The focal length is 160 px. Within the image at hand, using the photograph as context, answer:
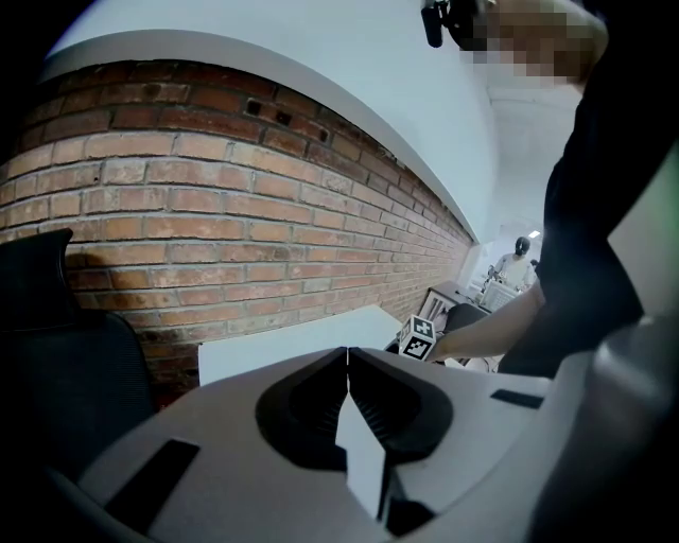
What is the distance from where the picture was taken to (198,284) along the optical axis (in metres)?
0.327

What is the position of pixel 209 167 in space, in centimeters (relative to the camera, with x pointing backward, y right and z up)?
(-25.2, -28.1, 22.3)

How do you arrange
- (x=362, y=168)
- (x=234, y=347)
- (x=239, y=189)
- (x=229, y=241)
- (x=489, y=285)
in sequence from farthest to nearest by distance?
1. (x=489, y=285)
2. (x=362, y=168)
3. (x=234, y=347)
4. (x=229, y=241)
5. (x=239, y=189)

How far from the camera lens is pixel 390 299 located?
1.005 metres

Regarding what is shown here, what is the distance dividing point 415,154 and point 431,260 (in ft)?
3.208

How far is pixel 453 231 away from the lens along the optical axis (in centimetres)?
135.3

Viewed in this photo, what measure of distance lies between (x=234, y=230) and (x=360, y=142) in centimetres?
46.3

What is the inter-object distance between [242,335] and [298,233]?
37.5 centimetres

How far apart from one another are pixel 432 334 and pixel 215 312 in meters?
0.562

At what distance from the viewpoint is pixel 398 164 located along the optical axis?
1.896ft

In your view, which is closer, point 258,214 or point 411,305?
point 258,214

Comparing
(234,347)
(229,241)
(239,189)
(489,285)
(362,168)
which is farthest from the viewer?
(489,285)

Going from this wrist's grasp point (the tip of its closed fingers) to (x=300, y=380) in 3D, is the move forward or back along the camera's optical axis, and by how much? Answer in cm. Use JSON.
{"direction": "back", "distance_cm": 5.0}

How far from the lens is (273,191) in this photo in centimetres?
36.2

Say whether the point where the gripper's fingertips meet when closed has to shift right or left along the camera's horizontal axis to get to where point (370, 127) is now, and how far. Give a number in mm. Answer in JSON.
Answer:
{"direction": "right", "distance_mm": 76}

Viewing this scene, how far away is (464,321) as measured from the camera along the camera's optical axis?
1130 millimetres

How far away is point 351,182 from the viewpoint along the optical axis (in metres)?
0.489

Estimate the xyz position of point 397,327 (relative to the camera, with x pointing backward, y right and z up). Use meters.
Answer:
(-0.723, 0.273, -0.274)

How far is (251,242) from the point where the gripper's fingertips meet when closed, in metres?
0.380

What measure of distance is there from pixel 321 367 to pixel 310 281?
48.3 centimetres

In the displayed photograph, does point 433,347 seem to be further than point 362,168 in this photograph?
No

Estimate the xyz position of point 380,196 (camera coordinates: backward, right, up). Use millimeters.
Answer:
(-590, 157, 292)

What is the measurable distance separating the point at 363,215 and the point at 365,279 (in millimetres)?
299

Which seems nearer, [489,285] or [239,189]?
[239,189]

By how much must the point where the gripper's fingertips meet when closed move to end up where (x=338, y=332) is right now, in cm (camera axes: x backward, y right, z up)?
(-49.4, -1.4, -19.1)

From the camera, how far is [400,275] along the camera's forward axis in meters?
0.955

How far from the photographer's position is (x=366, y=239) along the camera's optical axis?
0.640m
